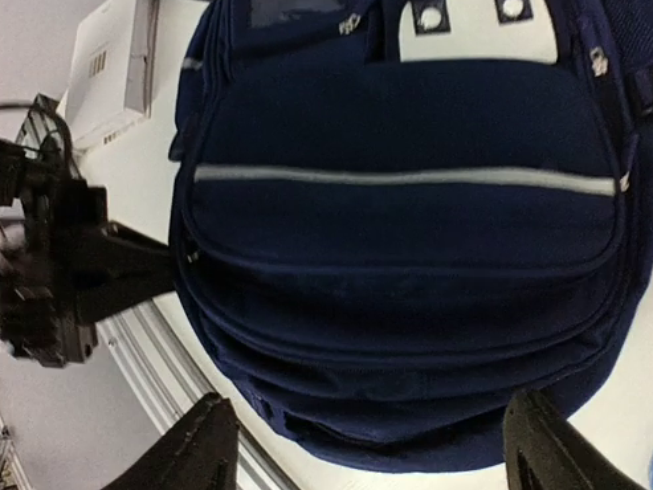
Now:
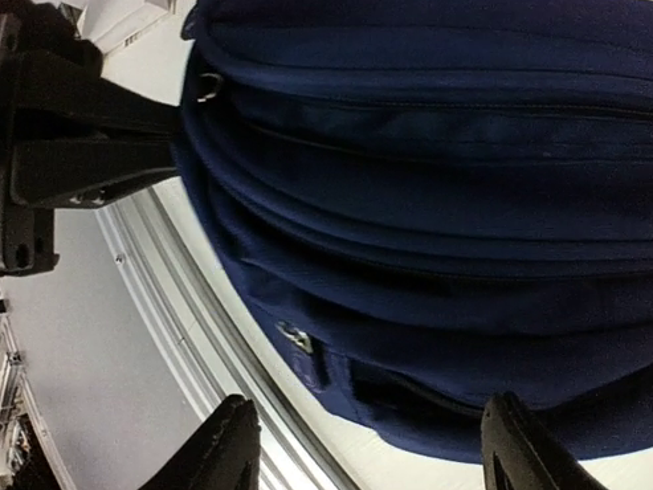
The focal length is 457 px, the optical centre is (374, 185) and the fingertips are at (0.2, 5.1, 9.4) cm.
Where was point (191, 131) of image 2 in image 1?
[185, 278]
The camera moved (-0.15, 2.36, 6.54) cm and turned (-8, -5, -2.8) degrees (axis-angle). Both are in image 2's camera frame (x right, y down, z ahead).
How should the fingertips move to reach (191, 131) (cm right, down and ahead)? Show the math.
In image 1: (185, 278)
Lens distortion: too large to triangulate
Depth ≈ 12.5 cm
Right of the camera ≈ -5.3 cm
Down from the camera ≈ -1.6 cm
From the fingertips = (right, down, depth) - fingertips = (-5.3, -1.6, 12.5) - (0.2, 5.1, 9.4) = (-5.5, -6.7, 3.1) cm
Between the fingers? no
